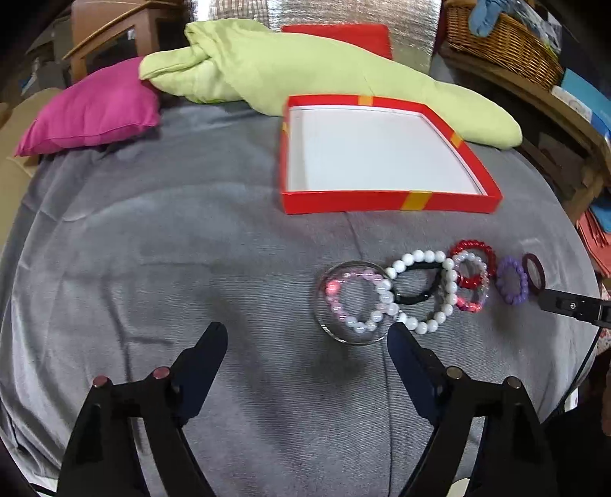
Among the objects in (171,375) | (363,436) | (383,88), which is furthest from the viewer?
(383,88)

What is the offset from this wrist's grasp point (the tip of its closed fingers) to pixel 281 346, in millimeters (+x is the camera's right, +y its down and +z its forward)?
(-16, 22, 21)

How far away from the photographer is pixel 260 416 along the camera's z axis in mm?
125

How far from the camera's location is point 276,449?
0.114 m

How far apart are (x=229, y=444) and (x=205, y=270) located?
0.136 m

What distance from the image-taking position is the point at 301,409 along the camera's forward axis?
0.129m

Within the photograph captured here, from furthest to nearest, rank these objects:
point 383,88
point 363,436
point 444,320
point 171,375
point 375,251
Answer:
point 383,88, point 375,251, point 444,320, point 363,436, point 171,375

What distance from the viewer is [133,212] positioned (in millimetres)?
227

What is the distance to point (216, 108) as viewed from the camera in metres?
0.369

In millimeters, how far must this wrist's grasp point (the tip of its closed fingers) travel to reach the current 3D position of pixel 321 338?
32

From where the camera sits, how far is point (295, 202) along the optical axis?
214mm

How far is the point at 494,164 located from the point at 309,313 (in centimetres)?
48.1

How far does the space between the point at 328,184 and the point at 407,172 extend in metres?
0.108

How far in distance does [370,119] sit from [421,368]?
40.7 cm

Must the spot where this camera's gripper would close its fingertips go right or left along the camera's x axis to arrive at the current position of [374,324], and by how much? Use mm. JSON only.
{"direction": "right", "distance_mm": 48}

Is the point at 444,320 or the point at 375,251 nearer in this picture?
the point at 444,320

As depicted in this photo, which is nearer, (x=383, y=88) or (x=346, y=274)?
(x=346, y=274)

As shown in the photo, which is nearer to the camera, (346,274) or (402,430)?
(402,430)

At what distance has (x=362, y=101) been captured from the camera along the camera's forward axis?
346 millimetres

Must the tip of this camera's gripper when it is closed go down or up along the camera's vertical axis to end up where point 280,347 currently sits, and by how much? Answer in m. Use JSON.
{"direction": "down", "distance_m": 0.023}

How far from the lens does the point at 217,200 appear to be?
23.3 centimetres

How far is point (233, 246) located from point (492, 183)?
12.77 inches

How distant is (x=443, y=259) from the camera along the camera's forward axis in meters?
0.163

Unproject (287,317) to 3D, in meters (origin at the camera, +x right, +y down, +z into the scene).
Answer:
(-0.013, 0.039, 0.163)

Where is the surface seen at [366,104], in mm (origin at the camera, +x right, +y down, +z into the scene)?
(111, -290, 350)

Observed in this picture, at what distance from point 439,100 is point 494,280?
15.01 inches

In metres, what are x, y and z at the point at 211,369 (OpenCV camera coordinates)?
(-0.040, 0.046, 0.087)
